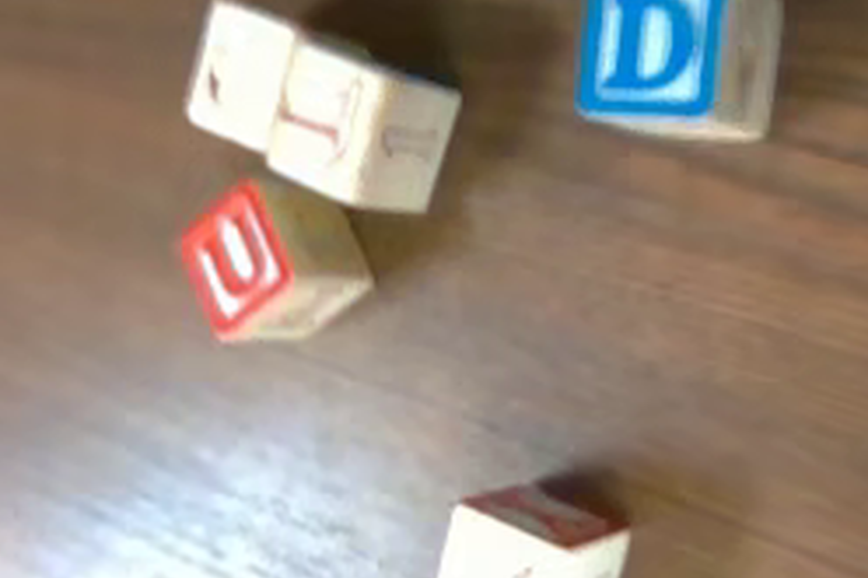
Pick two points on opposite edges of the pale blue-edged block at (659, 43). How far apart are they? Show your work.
Actual size ≈ 4.0 cm
Edge pixels: (586, 37), (778, 55)
Apparent size = √((778 − 586)² + (55 − 37)²) = 193 px
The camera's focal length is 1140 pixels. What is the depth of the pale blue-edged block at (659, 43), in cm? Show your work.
Distance = focal length × actual size / apparent size = 1140 × 4.0 / 193 = 23.6 cm
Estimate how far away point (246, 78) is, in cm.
27.7
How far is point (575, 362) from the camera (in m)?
0.266
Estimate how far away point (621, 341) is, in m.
0.260
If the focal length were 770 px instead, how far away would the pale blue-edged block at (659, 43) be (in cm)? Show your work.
Distance = focal length × actual size / apparent size = 770 × 4.0 / 193 = 16.0 cm
